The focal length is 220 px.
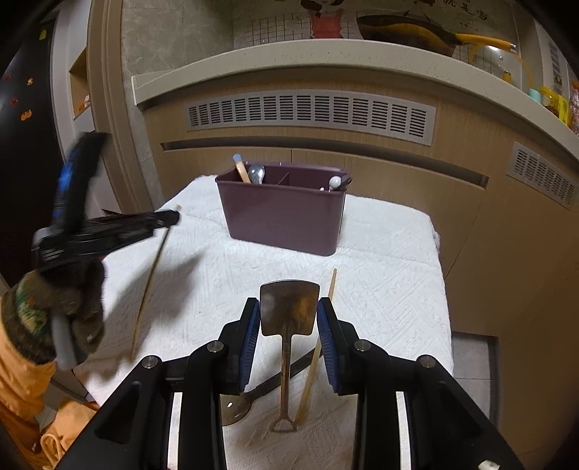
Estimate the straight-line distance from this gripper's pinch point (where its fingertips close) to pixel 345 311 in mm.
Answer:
150

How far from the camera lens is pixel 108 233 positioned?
12.3 centimetres

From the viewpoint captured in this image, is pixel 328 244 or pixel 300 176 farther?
pixel 300 176

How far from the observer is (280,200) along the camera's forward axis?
0.29m

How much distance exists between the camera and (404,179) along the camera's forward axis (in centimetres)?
40.8

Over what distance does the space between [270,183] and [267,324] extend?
28.7cm

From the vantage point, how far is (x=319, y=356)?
213mm

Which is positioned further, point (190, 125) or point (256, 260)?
point (190, 125)

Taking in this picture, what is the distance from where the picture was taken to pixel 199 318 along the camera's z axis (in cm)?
25.4

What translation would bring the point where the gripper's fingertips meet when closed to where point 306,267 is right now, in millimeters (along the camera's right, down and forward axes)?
(24, -5, 187)

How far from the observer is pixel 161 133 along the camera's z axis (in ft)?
1.82

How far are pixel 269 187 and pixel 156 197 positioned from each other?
0.62 metres

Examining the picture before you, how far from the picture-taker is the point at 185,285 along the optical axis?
0.30 metres

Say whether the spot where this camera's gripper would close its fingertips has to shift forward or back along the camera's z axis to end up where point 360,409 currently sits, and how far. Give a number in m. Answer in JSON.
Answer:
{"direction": "back", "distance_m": 0.083}

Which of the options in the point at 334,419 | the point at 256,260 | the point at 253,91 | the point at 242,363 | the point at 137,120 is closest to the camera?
the point at 242,363

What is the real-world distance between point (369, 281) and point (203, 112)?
0.54m

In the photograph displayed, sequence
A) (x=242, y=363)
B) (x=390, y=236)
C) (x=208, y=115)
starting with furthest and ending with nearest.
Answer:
1. (x=208, y=115)
2. (x=390, y=236)
3. (x=242, y=363)

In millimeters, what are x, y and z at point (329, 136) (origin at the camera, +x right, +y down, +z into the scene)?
(84, -226, 414)

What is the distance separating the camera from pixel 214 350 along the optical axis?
0.07 metres

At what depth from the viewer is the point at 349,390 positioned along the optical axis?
6.1 centimetres

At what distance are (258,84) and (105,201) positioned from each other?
1.73 m

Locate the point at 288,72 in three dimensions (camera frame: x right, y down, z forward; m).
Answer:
(0.000, -0.350, 0.352)

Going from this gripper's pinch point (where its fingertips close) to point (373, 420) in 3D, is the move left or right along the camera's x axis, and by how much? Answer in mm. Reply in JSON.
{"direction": "right", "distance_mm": 20}

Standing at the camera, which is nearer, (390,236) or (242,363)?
(242,363)

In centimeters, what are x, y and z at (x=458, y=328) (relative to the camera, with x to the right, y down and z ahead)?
(61.9, 30.1, 59.4)

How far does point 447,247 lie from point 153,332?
0.61 meters

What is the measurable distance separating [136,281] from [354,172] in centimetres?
46.8
